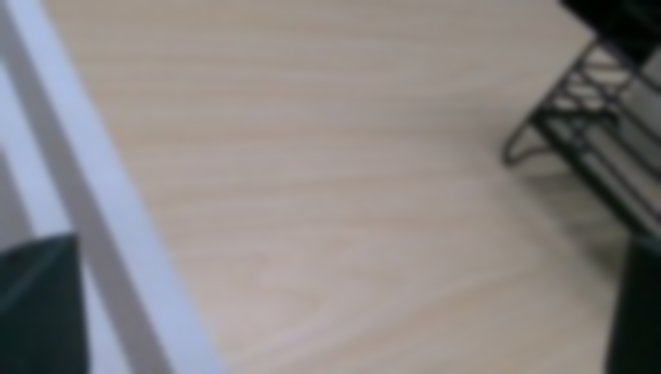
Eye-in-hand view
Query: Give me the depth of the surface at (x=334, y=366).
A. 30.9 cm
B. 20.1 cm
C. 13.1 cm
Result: B
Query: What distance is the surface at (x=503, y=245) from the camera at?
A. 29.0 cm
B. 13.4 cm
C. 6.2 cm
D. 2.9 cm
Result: A
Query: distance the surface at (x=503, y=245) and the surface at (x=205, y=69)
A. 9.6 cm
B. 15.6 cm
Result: B
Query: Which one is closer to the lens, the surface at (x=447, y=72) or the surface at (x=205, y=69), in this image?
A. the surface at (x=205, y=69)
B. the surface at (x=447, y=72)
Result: A
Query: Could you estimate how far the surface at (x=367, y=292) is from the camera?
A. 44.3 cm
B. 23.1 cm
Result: B
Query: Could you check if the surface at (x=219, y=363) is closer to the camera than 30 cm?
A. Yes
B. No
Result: A
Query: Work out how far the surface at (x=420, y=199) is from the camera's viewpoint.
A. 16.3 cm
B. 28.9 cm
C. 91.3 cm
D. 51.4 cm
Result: B
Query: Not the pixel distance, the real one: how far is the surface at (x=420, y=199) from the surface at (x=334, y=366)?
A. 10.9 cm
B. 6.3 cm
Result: A
